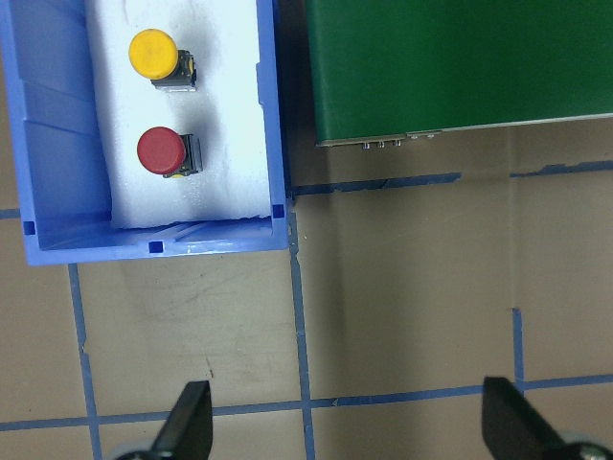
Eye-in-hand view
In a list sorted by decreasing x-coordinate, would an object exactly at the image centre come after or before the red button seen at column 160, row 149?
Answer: before
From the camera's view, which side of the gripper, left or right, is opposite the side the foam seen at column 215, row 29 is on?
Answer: right
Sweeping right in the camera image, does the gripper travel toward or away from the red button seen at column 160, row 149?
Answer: away from
